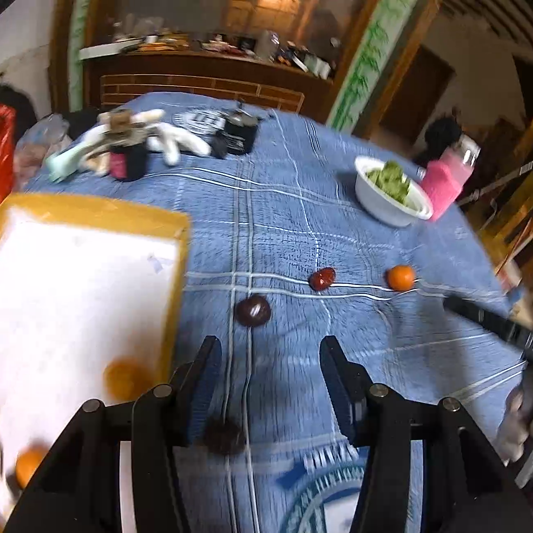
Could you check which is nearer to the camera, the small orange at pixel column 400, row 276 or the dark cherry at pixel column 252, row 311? the dark cherry
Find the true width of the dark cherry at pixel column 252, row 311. ~2.8 centimeters
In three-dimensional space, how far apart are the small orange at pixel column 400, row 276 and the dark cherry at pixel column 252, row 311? ~18.0 centimeters
